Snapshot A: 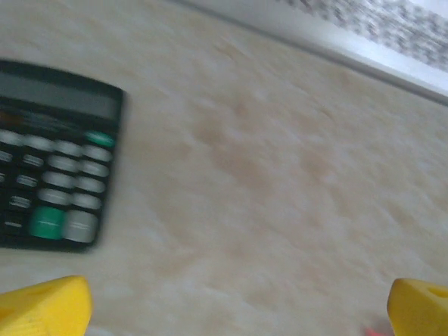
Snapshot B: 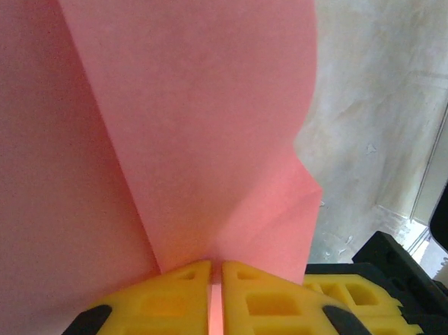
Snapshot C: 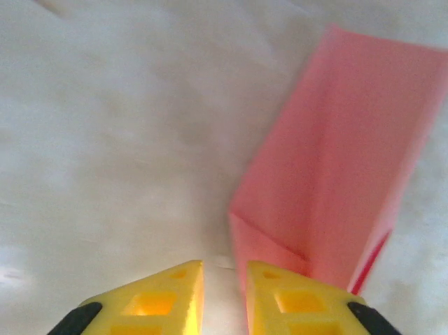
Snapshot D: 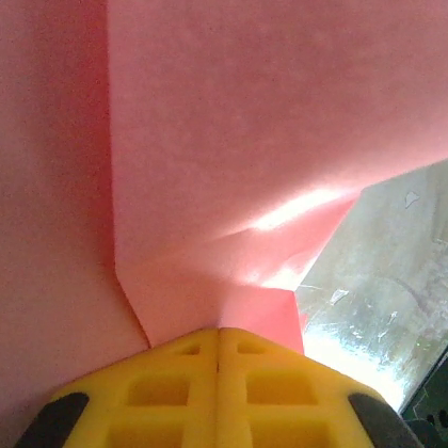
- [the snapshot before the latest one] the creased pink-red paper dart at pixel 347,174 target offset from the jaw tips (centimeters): right 6.1 / up 1.1 / forward 5.4
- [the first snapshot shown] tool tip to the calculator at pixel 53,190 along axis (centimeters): 13.4
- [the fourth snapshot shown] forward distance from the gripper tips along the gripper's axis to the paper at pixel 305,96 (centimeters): 0.5
